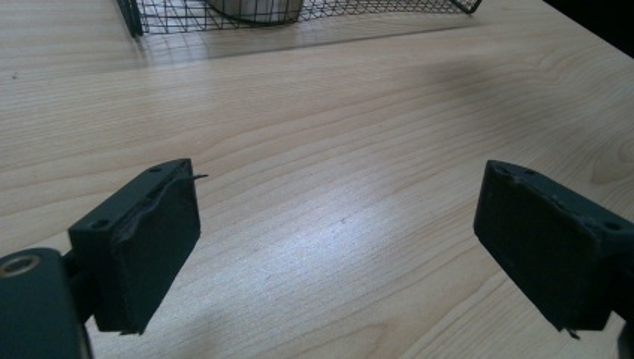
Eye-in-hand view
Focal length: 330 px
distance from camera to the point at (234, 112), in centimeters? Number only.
20.5
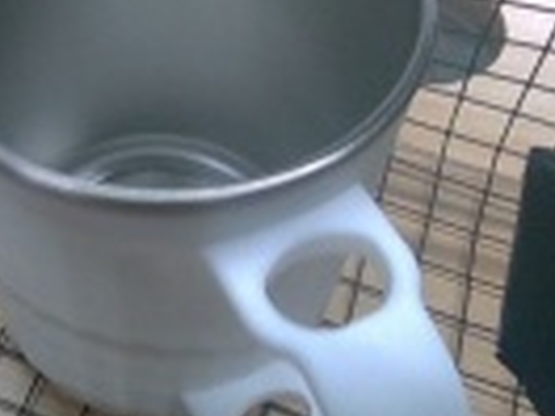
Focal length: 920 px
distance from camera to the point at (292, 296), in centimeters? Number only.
16.9
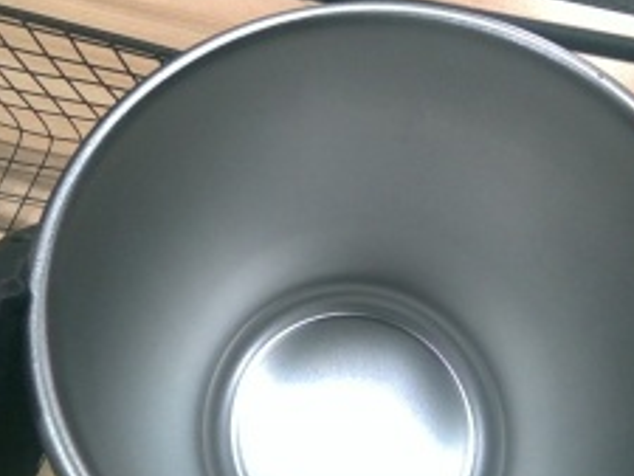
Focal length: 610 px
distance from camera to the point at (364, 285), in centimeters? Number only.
11.6
